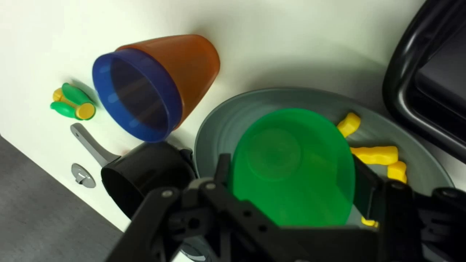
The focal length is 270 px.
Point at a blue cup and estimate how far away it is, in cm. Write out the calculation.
Location: (166, 87)
Opposite edges: (103, 54), (172, 130)
Size in the image = √((172 − 103)² + (130 − 54)²) = 103 px
Actual size ≈ 7.2 cm
Distance = focal length × actual size ÷ size in the image = 270 × 7.2 ÷ 103 = 18.9 cm
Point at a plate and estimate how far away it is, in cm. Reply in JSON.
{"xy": [225, 134], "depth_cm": 29.7}
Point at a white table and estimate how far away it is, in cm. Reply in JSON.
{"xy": [284, 22], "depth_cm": 20.8}
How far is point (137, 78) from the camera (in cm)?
23.8
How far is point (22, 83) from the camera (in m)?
0.492
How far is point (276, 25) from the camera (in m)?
0.212
